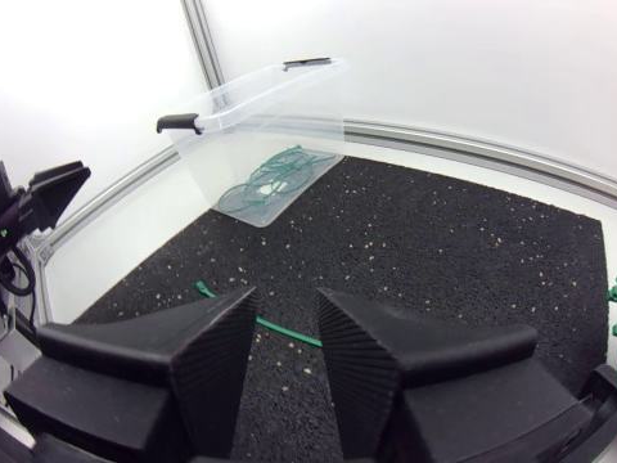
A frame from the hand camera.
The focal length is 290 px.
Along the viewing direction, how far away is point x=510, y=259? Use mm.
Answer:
Approximately 278mm
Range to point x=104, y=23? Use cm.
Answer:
Approximately 46.4cm
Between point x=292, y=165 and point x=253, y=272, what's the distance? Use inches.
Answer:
Approximately 6.7in
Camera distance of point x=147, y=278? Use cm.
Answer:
Approximately 37.6cm
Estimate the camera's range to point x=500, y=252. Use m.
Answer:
Approximately 0.290m
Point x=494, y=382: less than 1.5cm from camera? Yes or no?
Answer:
No
